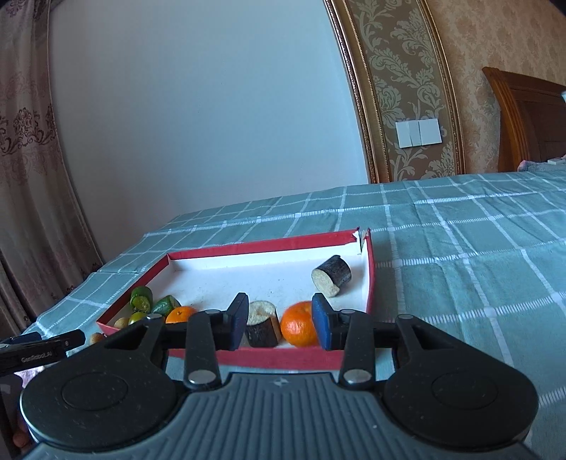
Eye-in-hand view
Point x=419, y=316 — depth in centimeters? 21.5
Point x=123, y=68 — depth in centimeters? 78.5
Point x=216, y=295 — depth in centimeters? 33.3
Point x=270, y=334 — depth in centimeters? 22.4
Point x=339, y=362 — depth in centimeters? 18.2
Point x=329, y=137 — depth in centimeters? 84.3
